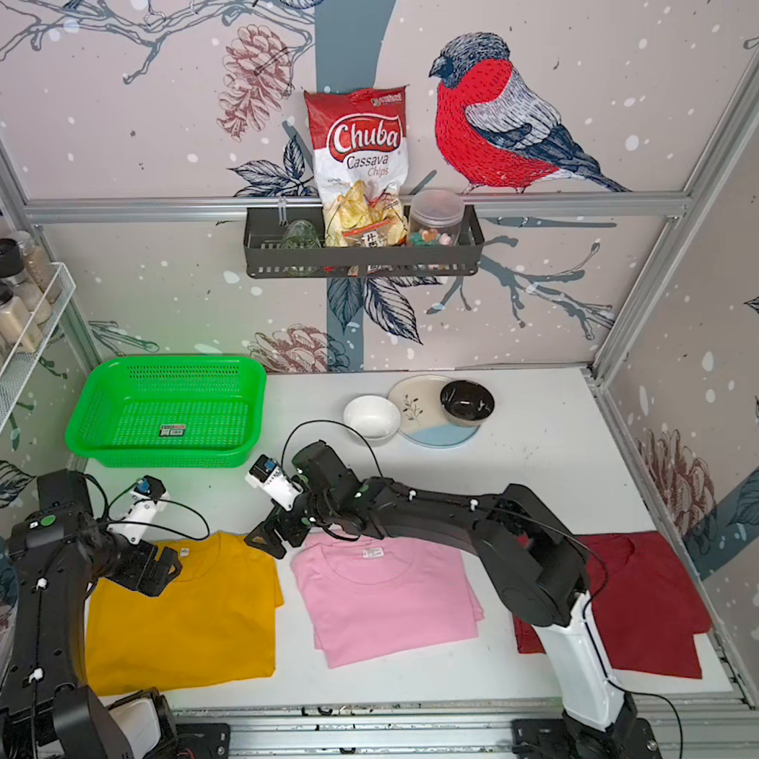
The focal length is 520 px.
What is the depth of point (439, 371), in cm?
126.6
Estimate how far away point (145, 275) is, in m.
1.084
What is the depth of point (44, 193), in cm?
93.7
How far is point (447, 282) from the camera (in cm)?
113.6
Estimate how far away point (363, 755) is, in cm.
75.6
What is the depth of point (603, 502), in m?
1.015
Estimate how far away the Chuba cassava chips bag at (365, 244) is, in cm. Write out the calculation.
Real span ~ 14.6 cm
Edge pixels: (324, 247), (406, 240)
Span in the image = sqrt((406 - 324)**2 + (247 - 240)**2) = 82 px
Distance = focal length * real span / span in the image = 520 * 14.6 / 82 = 92.6 cm
